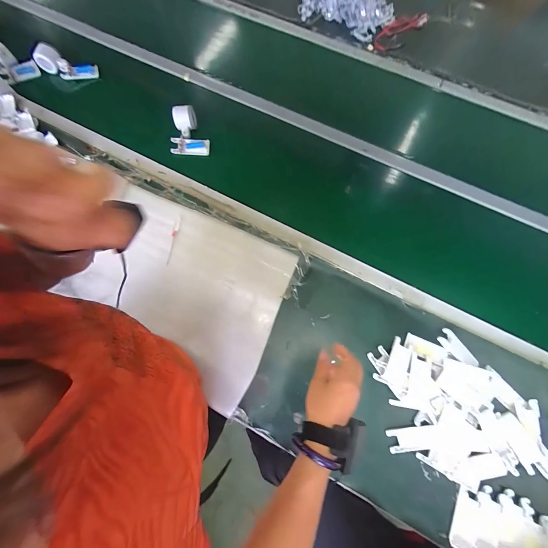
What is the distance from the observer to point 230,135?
0.839 meters

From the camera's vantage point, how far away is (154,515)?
192 mm

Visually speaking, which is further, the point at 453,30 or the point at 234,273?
the point at 453,30

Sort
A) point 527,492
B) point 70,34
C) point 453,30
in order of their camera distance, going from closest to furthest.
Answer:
point 527,492
point 70,34
point 453,30

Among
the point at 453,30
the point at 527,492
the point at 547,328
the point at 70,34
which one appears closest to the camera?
the point at 527,492

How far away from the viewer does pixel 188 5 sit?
3.070 feet

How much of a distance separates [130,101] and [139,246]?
677 mm

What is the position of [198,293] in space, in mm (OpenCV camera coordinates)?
(-175, 45, 583)

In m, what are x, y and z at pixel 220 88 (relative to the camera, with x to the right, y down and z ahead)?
(-0.162, -0.556, 0.757)

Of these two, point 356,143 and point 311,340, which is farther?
point 356,143

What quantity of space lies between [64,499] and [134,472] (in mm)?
47

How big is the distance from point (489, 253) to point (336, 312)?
0.475m

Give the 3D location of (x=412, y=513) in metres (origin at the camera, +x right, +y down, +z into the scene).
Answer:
(0.257, 0.446, 0.469)

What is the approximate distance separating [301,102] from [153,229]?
3.123 ft

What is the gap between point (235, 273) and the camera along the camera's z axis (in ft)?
1.953

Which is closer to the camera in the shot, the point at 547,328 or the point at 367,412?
the point at 367,412

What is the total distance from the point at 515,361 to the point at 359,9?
3.884 feet

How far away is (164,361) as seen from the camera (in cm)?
31.9

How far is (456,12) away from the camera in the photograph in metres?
0.926

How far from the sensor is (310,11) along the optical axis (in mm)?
926

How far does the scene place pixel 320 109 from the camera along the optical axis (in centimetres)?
113.6

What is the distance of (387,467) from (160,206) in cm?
76.3

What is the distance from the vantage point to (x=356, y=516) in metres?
0.622
